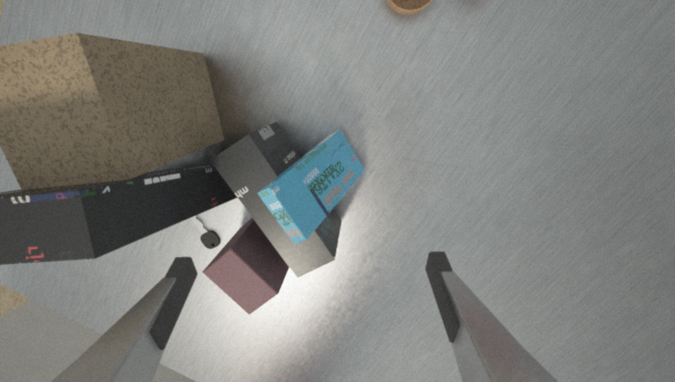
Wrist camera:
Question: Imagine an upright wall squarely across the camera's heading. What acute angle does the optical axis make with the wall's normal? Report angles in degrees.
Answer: 70 degrees.

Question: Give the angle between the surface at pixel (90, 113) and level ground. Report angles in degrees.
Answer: 0 degrees.

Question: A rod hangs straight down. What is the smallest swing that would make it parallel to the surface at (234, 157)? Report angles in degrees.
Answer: 90 degrees.

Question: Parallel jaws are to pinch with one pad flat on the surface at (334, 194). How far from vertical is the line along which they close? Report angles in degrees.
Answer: 64 degrees.

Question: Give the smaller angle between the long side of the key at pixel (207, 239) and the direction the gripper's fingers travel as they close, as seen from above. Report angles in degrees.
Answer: 62 degrees.

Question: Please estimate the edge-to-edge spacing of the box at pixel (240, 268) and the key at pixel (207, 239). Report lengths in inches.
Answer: 1 inch.

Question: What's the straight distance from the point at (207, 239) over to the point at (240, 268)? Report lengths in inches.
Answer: 4 inches.

